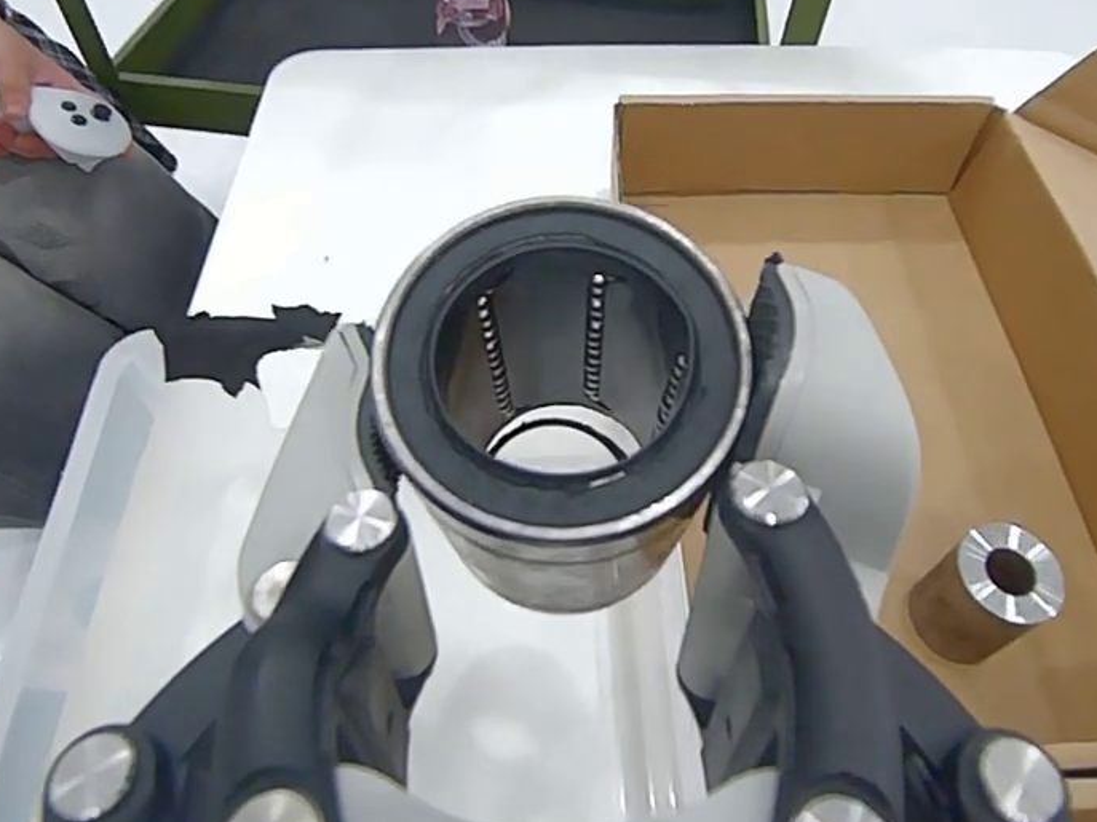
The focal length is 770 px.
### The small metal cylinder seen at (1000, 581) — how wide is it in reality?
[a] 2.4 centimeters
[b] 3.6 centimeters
b

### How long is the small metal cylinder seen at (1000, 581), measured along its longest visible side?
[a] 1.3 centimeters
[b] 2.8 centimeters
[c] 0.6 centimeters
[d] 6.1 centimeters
d

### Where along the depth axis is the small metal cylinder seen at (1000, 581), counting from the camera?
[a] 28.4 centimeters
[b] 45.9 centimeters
a

